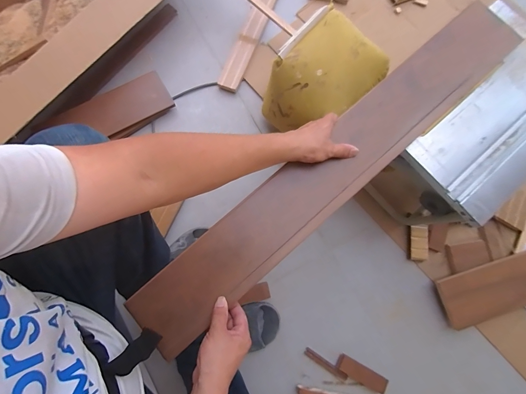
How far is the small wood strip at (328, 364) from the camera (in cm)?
74.5
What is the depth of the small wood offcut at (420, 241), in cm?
78.6
